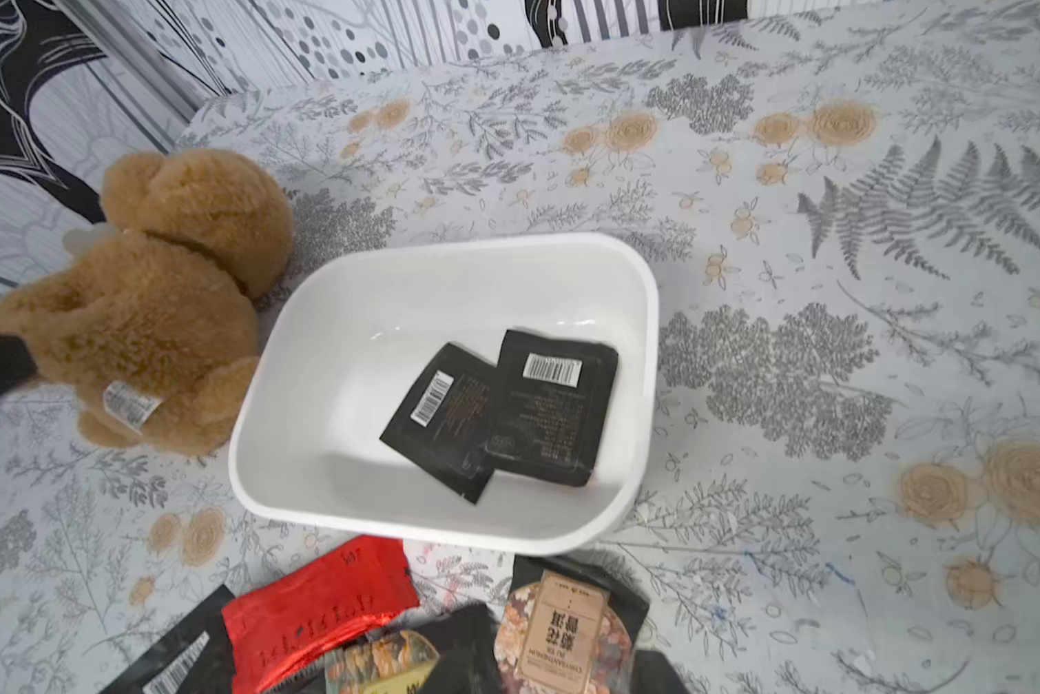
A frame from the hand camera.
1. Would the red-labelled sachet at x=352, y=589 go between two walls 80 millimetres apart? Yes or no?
yes
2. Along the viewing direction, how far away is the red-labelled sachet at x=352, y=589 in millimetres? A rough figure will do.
The red-labelled sachet at x=352, y=589 lies at roughly 264 millimetres from the camera.
